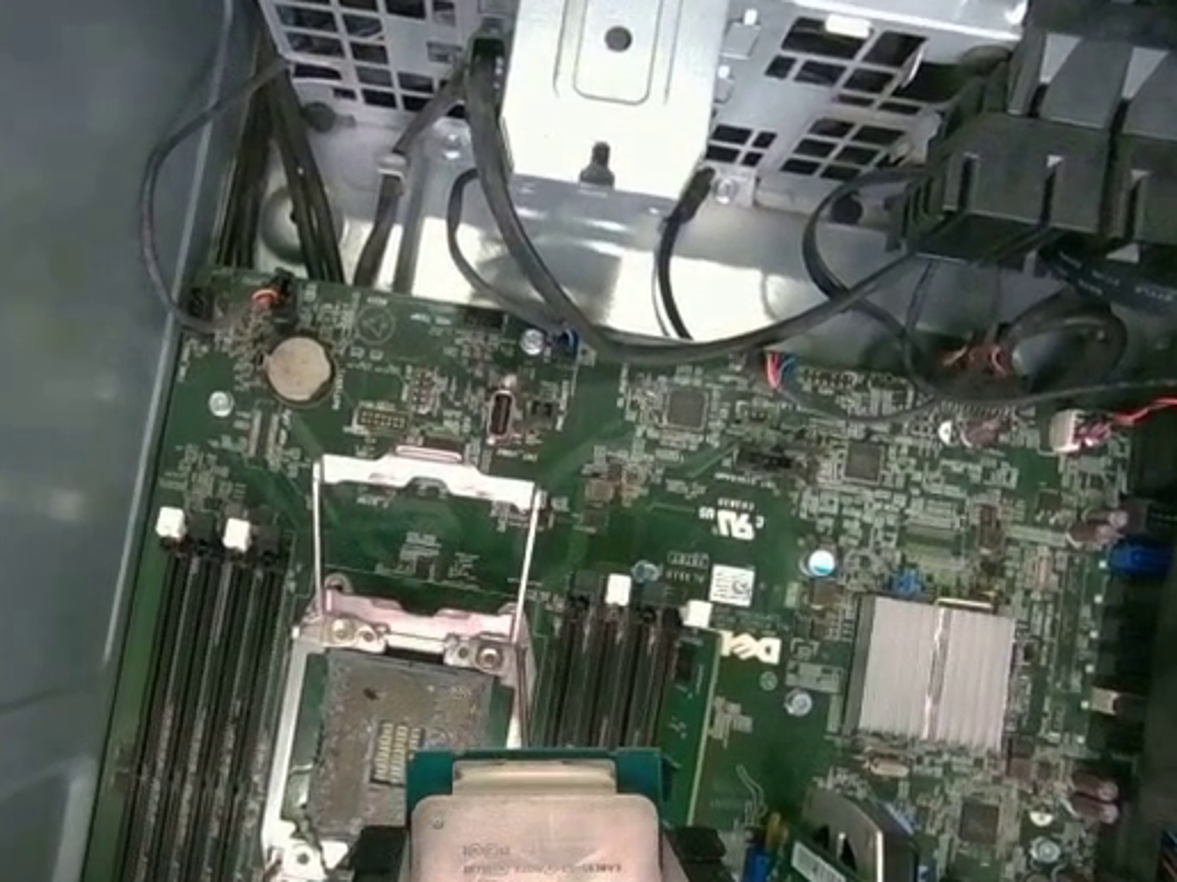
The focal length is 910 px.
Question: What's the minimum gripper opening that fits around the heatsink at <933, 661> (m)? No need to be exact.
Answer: 0.05 m

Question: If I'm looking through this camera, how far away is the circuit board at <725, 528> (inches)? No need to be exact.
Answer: 11 in

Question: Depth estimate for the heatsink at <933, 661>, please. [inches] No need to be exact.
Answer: 11 in

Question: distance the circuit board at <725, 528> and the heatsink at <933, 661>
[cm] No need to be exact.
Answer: 7 cm

